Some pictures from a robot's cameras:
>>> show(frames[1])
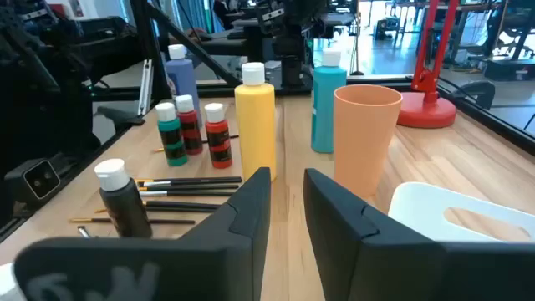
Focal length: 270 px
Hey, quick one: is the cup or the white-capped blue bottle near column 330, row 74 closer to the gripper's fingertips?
the cup

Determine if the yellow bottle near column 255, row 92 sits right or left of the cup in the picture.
left

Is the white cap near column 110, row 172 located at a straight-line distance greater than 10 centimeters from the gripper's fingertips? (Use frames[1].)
yes

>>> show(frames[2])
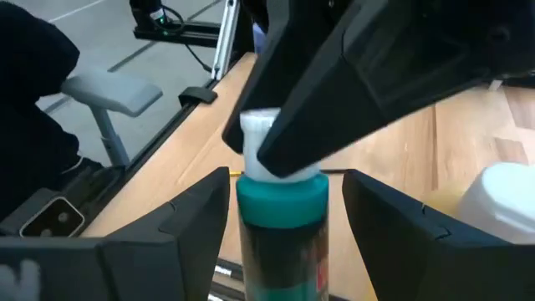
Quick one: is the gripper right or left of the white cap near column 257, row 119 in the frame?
right

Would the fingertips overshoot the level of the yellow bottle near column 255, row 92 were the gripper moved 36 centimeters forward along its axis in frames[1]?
yes

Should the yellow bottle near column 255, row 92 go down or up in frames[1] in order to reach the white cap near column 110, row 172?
down

